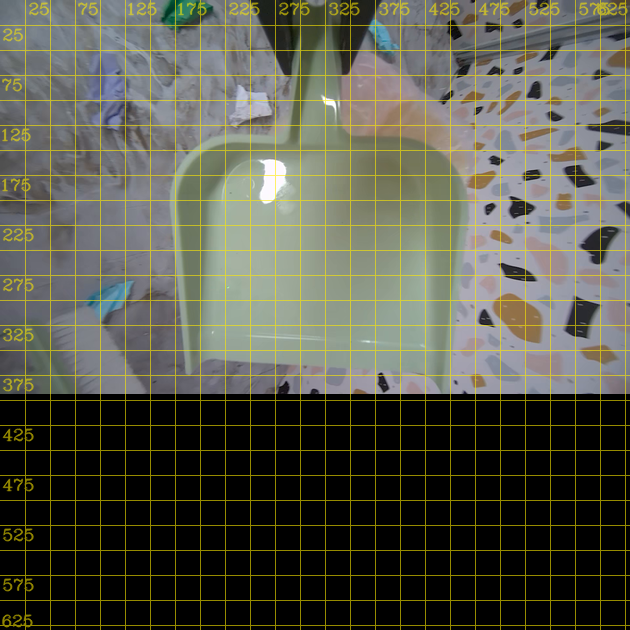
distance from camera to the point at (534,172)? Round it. Approx. 44 cm.
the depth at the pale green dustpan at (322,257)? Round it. Approx. 12 cm.
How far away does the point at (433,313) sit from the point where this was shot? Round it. Approx. 11 cm.
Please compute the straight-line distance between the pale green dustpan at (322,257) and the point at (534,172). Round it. Approx. 53 cm.
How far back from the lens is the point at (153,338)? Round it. Approx. 38 cm.
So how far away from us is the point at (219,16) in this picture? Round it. Approx. 33 cm.
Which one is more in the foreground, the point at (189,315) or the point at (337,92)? The point at (337,92).
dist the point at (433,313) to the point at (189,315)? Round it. Approx. 12 cm.
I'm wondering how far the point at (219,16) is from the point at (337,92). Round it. Approx. 36 cm.
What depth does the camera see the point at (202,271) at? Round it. Approx. 11 cm.
